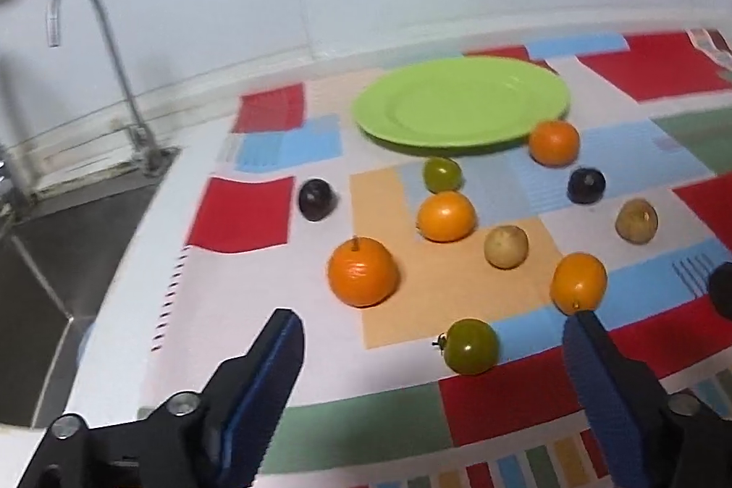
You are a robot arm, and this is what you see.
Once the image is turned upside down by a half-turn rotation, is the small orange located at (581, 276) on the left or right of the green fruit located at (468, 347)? Left.
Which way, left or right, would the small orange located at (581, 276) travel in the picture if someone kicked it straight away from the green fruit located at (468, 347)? Right.
